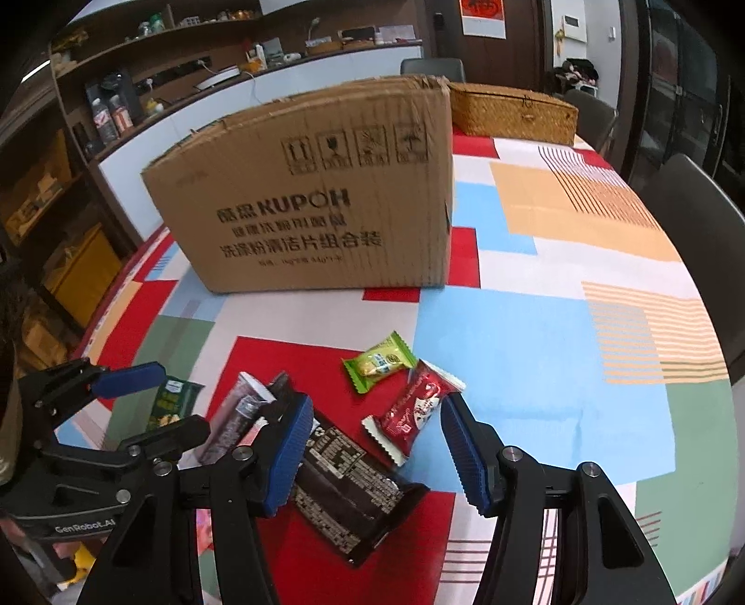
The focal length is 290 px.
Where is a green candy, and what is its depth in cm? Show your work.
Pixel: (380, 362)
Edge pixels: (350, 378), (408, 346)
Size in pixels = sqrt((408 - 350)^2 + (378 - 346)^2) = 66 px
Actual size: about 4.4 cm
Depth = focal length * actual size / size in pixels = 290 * 4.4 / 66 = 19.3 cm
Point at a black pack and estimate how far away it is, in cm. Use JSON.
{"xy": [345, 484], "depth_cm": 13.8}
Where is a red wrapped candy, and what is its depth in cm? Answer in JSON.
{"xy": [412, 412], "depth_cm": 15.6}
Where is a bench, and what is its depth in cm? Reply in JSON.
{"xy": [536, 354], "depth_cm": 18.2}
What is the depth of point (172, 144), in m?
0.78
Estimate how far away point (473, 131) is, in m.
0.43
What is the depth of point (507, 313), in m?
0.21
